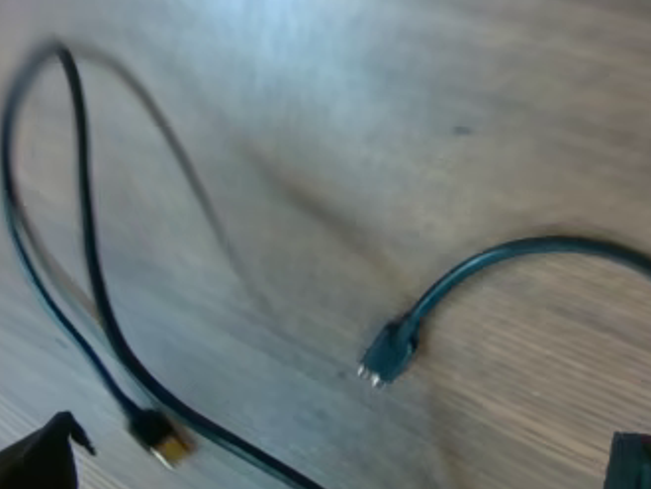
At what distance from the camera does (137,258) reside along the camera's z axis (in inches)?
12.41

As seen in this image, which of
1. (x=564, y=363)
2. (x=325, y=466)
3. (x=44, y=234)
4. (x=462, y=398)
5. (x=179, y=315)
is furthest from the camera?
(x=44, y=234)

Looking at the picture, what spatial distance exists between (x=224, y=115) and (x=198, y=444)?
0.158 metres

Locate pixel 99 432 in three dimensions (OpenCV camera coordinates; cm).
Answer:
(-12.0, 10.0, 35.0)

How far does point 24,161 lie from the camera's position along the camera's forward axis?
13.55 inches

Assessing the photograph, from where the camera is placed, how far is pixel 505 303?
231 mm

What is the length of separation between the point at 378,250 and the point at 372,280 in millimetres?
12

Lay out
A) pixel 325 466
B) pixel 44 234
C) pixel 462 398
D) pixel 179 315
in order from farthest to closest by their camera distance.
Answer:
1. pixel 44 234
2. pixel 179 315
3. pixel 325 466
4. pixel 462 398

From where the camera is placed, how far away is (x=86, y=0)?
30.5 cm

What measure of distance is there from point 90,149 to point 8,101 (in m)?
0.064

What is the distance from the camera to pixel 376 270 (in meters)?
0.254

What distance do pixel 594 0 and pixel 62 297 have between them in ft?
0.950

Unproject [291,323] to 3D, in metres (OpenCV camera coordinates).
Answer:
(-0.014, 0.034, 0.277)

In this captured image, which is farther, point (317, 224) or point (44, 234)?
point (44, 234)

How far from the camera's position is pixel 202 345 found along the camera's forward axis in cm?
30.3

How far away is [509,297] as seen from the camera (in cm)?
22.9

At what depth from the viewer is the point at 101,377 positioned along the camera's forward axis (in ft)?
1.117

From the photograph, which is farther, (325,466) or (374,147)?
(325,466)

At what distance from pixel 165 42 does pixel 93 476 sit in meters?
0.234

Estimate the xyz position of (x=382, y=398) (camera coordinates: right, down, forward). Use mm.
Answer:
(24, 63, 262)

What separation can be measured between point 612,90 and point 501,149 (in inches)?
1.59

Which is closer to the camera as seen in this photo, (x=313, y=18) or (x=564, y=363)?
(x=564, y=363)

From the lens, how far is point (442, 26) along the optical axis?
225 millimetres
